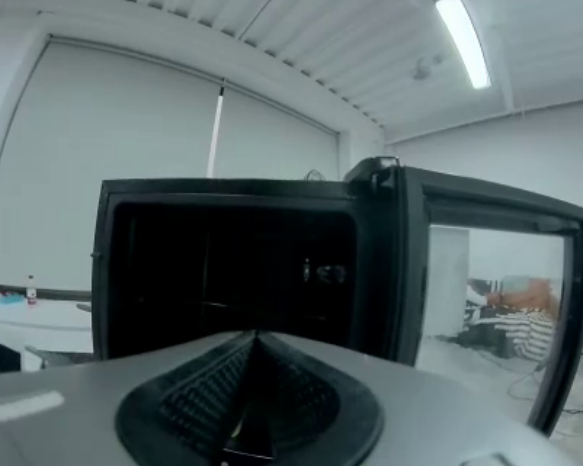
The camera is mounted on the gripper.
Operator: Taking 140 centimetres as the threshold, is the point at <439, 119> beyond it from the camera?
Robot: yes
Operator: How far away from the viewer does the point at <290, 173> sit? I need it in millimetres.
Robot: around 2463 millimetres
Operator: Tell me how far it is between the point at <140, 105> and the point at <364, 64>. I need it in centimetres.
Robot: around 230.7 centimetres
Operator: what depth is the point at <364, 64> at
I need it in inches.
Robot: around 79.5 inches
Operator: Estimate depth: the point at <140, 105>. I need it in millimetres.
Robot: around 1408 millimetres
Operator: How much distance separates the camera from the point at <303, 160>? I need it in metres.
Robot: around 2.583 metres
